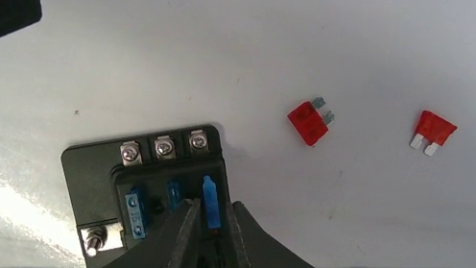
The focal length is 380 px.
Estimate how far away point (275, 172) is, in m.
0.184
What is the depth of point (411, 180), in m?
0.196
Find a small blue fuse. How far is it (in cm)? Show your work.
Pixel: (210, 194)
Edges: (207, 175), (214, 228)
Size in the image = sqrt((214 - 207)^2 + (228 - 175)^2) = 53 px
Actual size: about 2.2 cm
Depth = focal length * actual size / size in the image = 380 * 2.2 / 53 = 15.8 cm
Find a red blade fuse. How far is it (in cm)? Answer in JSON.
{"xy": [434, 129], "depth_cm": 19.0}
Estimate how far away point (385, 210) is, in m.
0.198
